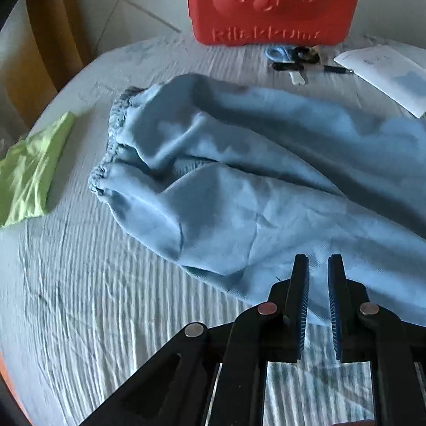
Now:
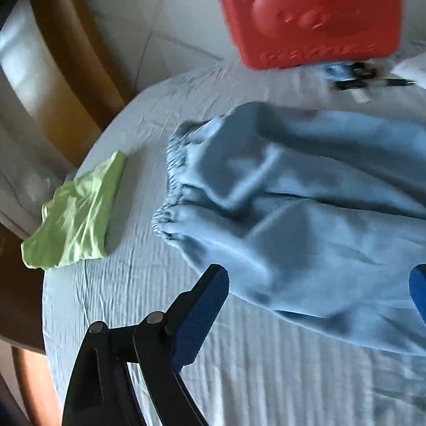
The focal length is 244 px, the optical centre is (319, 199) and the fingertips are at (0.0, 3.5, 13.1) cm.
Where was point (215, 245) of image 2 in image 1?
[138, 201]
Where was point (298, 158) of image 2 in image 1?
[219, 126]
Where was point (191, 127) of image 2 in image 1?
[134, 92]
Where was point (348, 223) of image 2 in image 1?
[254, 187]
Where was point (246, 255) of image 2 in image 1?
[162, 211]
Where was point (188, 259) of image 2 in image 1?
[115, 214]
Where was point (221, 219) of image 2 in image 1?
[145, 177]
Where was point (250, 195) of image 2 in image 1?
[172, 156]
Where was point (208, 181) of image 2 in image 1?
[138, 141]
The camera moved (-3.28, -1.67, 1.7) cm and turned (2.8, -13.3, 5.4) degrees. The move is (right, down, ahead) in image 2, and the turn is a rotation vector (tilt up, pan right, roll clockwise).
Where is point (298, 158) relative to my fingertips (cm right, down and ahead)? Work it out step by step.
In image 1: (219, 126)
Lens distortion: too large to triangulate
Estimated depth ~ 23.1 cm
Right of the camera = (x - centre x) * depth / focal length = (298 - 319) * 23.1 / 244 = -2.0 cm
Down from the camera = (y - centre y) * depth / focal length = (158 - 199) * 23.1 / 244 = -3.9 cm
Offset = (right, down, depth) - fingertips = (-2.0, -3.9, 23.1) - (0.0, 3.5, 13.1) = (-2.0, -7.4, 10.0) cm
If I closed now, would that point be between the fingertips? no
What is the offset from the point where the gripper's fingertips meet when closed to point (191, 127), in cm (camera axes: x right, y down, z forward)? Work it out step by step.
In image 1: (134, 92)
Lens distortion: too large to triangulate
Estimated depth ~ 28.0 cm
Right of the camera ~ -16.9 cm
Down from the camera ~ -9.6 cm
Offset = (right, down, depth) - fingertips = (-16.9, -9.6, 28.0) - (0.0, 3.5, 13.1) = (-16.9, -13.1, 14.9) cm
If I closed now, would that point be between the fingertips? no
